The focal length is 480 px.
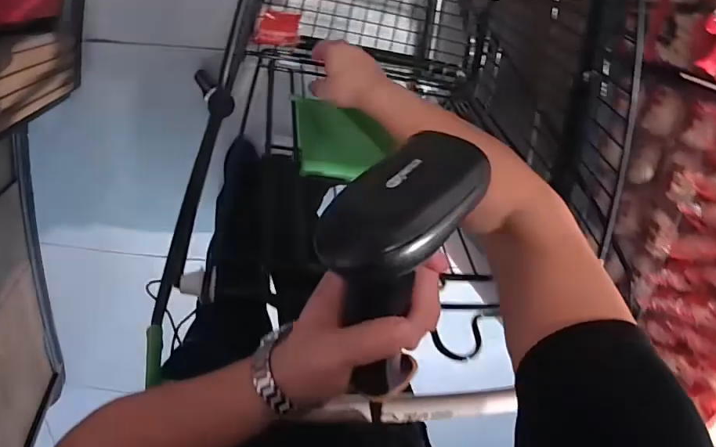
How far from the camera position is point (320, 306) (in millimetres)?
288

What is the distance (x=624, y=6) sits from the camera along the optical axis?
1.594 ft

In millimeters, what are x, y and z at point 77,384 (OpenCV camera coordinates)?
(-923, 588, 1374)

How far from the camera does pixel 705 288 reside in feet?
1.358

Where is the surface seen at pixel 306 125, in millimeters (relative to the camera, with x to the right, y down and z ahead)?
(-64, -122, 587)

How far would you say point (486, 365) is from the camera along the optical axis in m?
0.420

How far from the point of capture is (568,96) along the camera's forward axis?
0.612 m

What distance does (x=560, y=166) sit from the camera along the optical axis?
64.3 centimetres

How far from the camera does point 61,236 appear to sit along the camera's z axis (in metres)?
1.157

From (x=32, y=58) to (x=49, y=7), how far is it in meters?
0.141

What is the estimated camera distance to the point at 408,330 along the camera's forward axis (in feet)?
0.888

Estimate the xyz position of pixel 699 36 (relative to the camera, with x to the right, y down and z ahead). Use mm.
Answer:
(379, -182, 398)

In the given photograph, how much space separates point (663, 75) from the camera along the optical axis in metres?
0.471

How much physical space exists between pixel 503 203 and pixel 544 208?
4.0 cm
